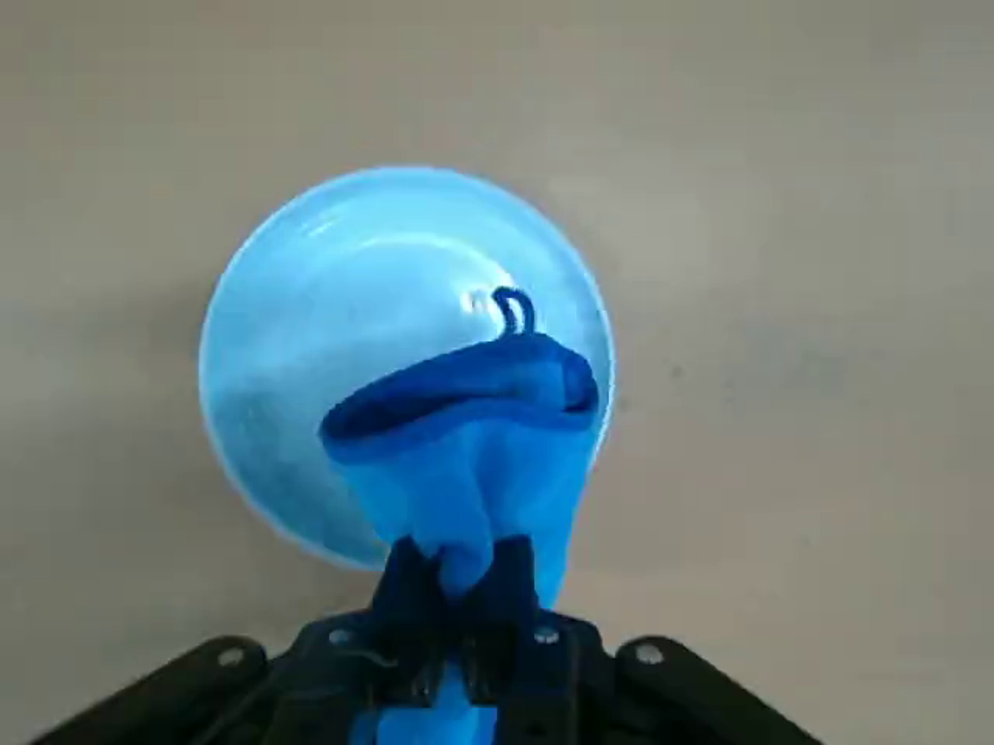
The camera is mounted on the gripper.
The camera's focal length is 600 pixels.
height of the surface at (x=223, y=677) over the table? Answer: It's 0.227m up.
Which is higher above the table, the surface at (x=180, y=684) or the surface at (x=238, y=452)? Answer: The surface at (x=180, y=684) is higher.
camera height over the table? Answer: The camera is at 0.312m.
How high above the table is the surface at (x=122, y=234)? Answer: It's 0.000m up.
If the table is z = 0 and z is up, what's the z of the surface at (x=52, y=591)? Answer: It's 0.000m up.
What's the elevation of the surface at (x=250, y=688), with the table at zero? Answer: It's 0.226m up.
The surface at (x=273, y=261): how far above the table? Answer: Its height is 0.017m.
